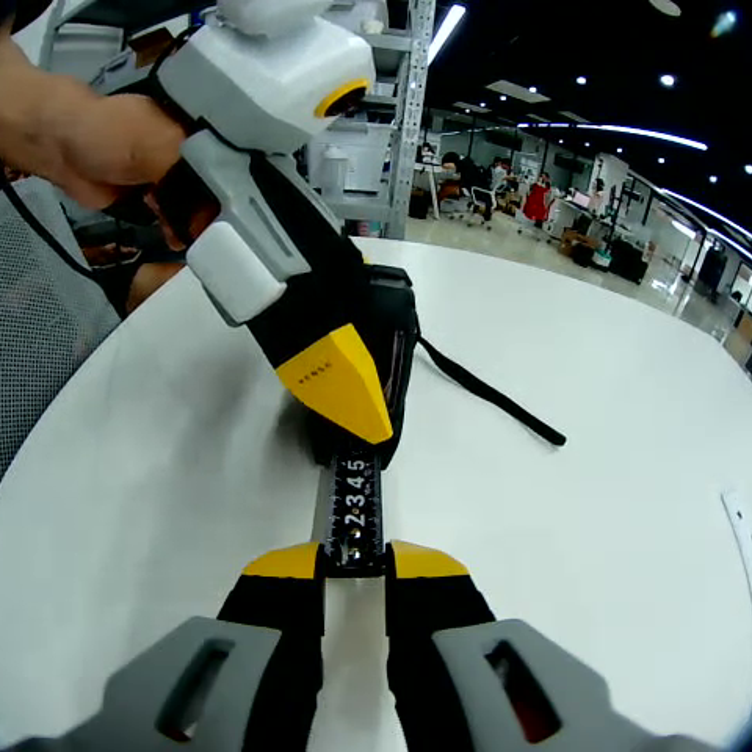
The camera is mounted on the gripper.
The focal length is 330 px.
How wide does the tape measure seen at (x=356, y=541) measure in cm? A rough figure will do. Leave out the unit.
2
